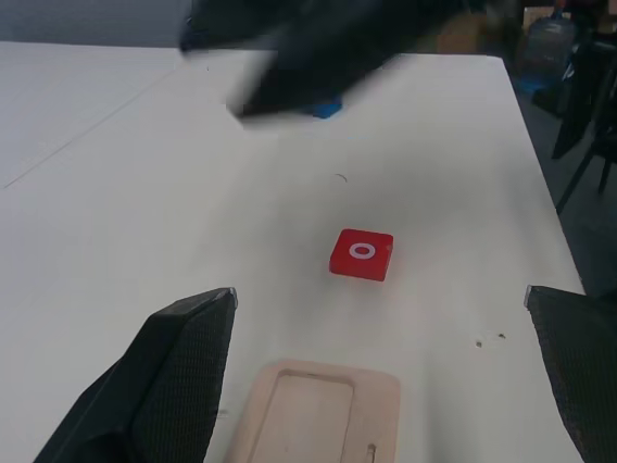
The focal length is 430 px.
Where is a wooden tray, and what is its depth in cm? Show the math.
Location: (310, 457)
Edge pixels: (233, 439), (394, 453)
Apparent span = sqrt((394 - 233)^2 + (453 - 439)^2) = 162 px
True span ≈ 6.7 cm
Depth = focal length * true span / apparent span = 430 * 6.7 / 162 = 17.8 cm
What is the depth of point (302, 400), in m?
0.193
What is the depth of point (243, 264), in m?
0.266
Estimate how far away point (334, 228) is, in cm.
29.3
